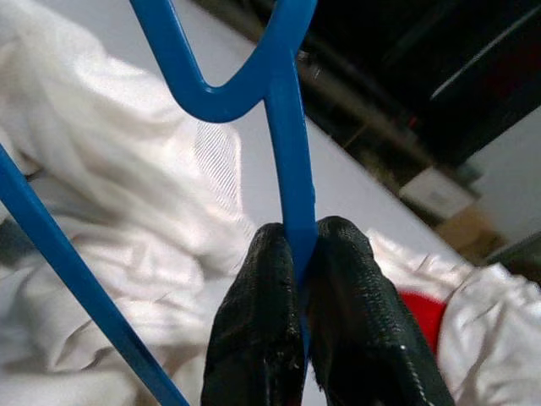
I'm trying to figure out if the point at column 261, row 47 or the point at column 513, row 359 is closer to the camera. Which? The point at column 261, row 47 sits closer.
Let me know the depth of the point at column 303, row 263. Close to 8 centimeters.
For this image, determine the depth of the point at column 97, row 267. Roughly 16 centimeters from the viewpoint.
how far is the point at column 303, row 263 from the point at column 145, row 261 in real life Around 12 centimeters.
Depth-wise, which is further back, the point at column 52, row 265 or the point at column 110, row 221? That would be the point at column 110, row 221.
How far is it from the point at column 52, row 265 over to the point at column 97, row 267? About 7 centimeters.
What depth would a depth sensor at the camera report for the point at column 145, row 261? Around 18 centimeters.
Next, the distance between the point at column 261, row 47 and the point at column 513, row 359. My estimate is 37 centimeters.
